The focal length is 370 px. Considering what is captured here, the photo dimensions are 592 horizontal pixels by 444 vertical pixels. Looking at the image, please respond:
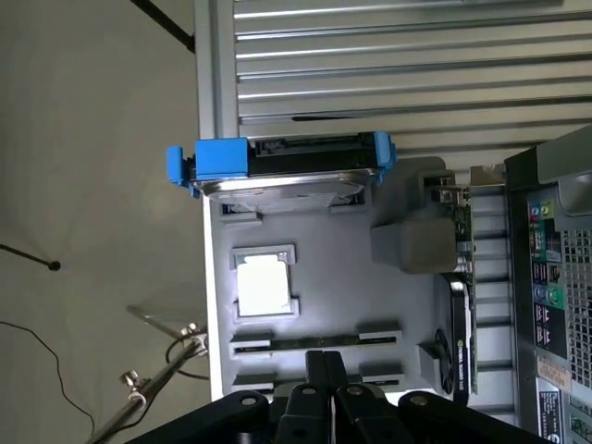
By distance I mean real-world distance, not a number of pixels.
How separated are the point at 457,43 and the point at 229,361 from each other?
36.3 centimetres

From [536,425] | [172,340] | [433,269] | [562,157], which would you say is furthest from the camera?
[172,340]

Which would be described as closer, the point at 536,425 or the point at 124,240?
the point at 536,425

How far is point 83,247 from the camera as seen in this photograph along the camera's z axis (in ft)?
3.968

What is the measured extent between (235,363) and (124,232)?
1.029 meters

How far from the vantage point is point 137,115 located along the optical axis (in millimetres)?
1231

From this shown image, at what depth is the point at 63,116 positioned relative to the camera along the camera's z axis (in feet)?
4.058

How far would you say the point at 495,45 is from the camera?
339 millimetres

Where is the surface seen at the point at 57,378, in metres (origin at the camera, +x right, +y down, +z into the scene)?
(-0.786, 0.505, 1.191)

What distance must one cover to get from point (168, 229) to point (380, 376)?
40.65 inches

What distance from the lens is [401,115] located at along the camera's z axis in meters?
0.341

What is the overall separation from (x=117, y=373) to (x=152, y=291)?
28.8 centimetres

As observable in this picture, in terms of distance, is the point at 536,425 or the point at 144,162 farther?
the point at 144,162

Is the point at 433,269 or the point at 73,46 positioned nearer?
the point at 433,269

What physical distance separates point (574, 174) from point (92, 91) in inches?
55.21

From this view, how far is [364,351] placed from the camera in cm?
32.2

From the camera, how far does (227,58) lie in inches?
13.61

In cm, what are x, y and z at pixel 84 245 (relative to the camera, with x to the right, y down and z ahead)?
(-70.5, 6.5, 121.0)

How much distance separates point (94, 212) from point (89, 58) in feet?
1.753

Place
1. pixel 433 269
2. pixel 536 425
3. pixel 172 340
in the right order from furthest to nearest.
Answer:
pixel 172 340 → pixel 536 425 → pixel 433 269

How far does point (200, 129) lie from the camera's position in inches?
13.53

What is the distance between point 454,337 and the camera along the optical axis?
251 millimetres

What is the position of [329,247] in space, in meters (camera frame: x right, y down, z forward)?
(0.031, 0.019, 0.328)
